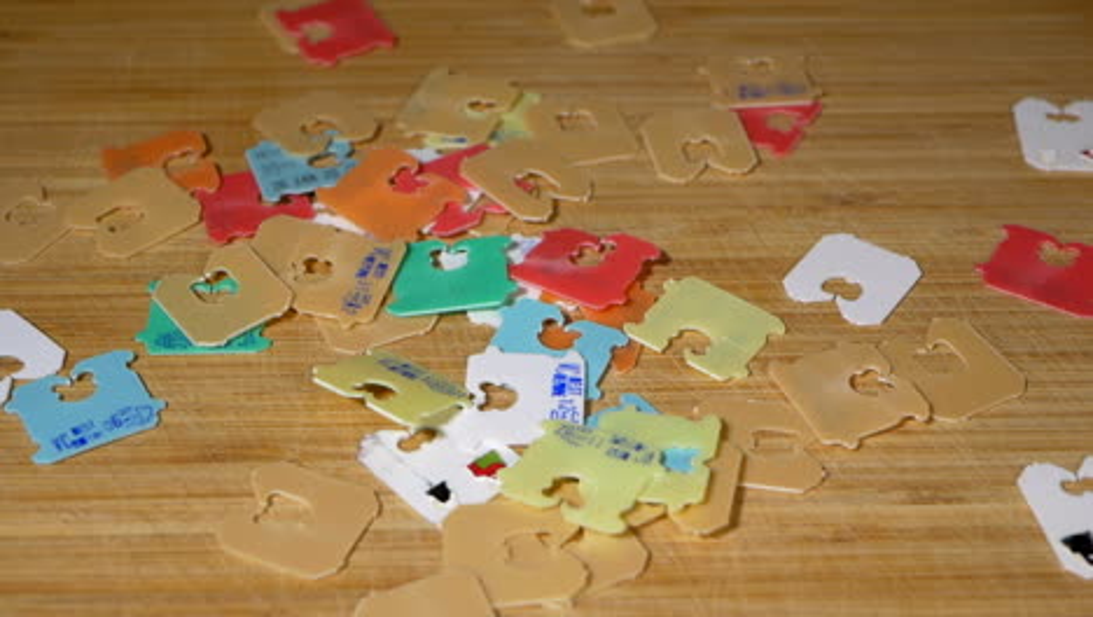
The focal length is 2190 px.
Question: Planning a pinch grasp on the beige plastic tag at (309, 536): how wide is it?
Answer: Something like 24 mm.

